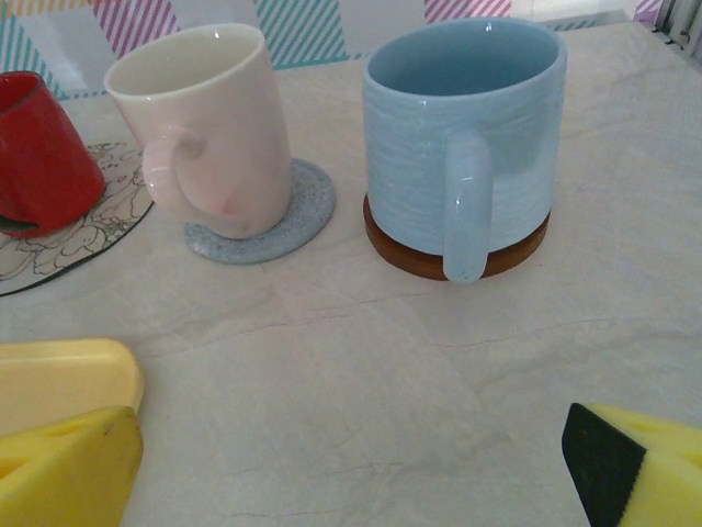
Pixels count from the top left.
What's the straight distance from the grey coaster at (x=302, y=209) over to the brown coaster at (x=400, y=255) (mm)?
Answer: Just about 81 millimeters.
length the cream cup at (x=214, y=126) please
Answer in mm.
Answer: Roughly 118 millimeters.
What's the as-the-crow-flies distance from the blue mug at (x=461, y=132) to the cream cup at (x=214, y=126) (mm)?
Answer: Estimated: 111 millimeters.
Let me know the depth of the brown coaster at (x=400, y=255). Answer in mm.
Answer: Roughly 236 millimeters from the viewpoint.
